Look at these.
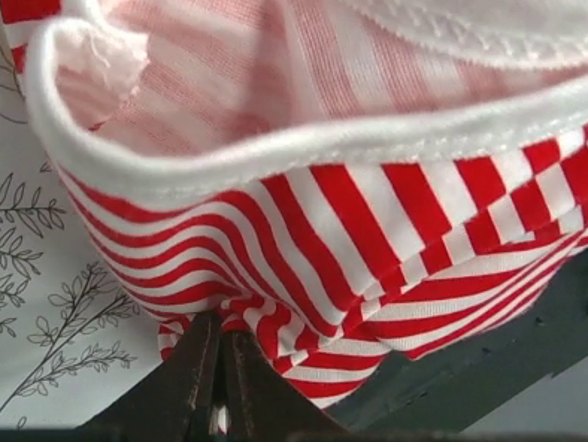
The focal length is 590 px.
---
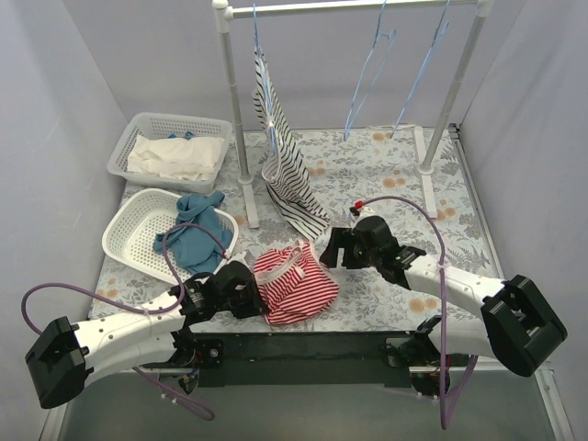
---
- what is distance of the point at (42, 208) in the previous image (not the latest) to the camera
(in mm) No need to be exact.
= 133
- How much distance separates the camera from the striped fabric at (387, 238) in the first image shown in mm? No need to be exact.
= 103
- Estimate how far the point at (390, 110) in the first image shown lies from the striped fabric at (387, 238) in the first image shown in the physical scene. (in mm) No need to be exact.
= 22
